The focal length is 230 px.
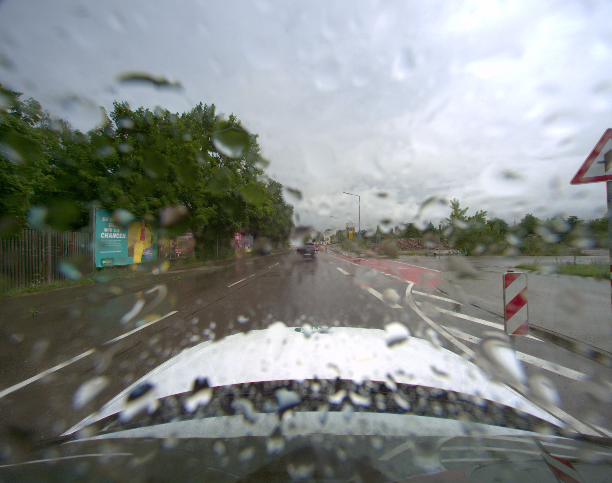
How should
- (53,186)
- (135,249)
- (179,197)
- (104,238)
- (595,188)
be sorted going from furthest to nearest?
1. (179,197)
2. (135,249)
3. (104,238)
4. (53,186)
5. (595,188)

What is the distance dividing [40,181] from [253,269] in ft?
29.1

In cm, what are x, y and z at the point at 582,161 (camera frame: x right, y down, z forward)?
(397, -113, 334)

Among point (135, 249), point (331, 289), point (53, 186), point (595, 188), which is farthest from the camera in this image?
point (135, 249)

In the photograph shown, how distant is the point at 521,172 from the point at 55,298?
435 inches

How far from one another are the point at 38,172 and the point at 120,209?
2.56 m

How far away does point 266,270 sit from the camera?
12.8 m

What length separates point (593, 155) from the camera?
3.29 metres

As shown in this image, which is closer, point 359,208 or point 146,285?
point 146,285

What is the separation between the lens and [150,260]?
41.3 feet

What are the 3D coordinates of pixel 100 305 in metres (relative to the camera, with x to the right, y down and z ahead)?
(-8.88, 2.75, 9.71)

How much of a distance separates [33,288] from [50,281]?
109cm

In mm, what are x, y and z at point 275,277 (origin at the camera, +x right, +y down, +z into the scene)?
(-1499, 1594, 9805)

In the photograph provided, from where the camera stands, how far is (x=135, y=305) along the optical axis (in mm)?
11436

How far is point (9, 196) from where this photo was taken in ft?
21.7

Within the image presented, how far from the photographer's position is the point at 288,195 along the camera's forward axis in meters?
49.4

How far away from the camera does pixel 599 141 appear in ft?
10.7

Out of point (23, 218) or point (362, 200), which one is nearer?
point (23, 218)

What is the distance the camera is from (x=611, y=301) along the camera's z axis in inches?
200

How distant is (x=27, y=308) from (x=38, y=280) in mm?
3373

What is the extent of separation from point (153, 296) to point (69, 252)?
15.1ft

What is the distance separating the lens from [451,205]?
26712mm

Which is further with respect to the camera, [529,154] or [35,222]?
[35,222]
